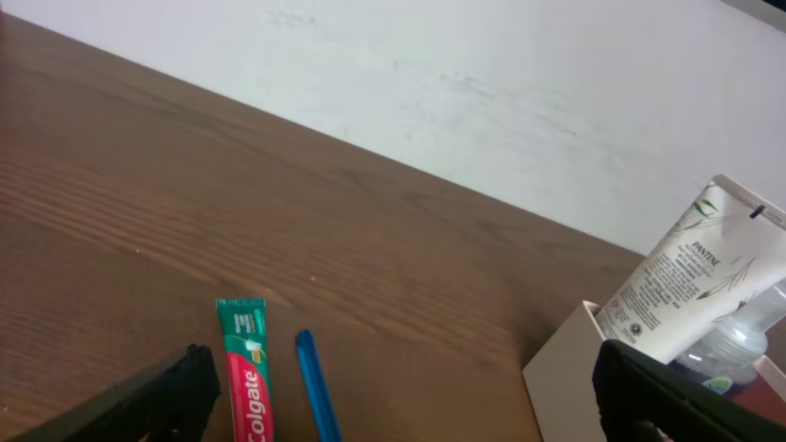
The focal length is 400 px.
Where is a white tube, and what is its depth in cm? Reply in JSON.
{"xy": [716, 262], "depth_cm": 23.0}
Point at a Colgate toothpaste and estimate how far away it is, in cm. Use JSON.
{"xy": [241, 312], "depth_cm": 27.1}
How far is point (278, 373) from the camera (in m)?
0.26
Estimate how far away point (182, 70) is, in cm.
55.4
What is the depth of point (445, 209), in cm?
54.6
